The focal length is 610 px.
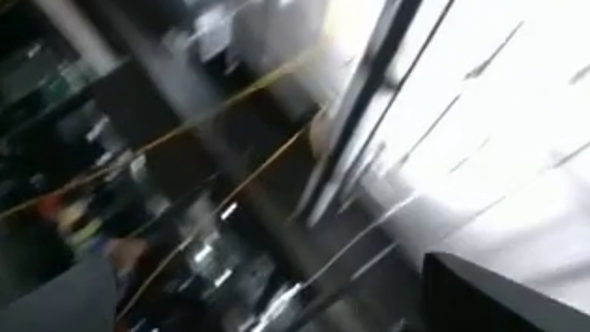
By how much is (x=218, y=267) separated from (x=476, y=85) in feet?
8.383

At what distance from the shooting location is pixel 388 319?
16.670 ft

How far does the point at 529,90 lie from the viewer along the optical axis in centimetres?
300.9

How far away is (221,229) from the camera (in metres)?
4.961

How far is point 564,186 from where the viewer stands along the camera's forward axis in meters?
3.269

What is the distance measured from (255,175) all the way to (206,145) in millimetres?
490

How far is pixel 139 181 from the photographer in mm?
4911

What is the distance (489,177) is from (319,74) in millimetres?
1624

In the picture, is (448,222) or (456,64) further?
(448,222)

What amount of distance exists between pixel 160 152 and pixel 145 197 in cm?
41.8

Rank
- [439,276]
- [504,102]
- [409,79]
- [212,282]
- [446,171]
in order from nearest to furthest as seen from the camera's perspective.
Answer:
1. [439,276]
2. [504,102]
3. [409,79]
4. [446,171]
5. [212,282]

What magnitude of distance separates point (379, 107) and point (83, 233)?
2.578 m

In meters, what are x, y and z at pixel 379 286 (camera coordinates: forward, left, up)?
(5.130, -0.674, -0.992)

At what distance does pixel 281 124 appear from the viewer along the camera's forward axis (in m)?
5.421

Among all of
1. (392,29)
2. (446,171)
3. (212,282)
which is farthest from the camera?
(212,282)

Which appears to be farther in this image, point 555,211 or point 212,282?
point 212,282

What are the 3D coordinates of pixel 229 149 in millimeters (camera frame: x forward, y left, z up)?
(5218, 579, 144)

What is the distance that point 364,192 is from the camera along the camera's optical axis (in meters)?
5.099

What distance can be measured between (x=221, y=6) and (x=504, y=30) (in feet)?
9.918

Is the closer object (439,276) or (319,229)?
(439,276)

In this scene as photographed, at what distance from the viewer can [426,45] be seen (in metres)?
3.084

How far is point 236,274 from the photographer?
4.879 m

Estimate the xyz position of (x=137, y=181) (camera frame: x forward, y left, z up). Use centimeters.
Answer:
(490.6, 130.9, -12.4)
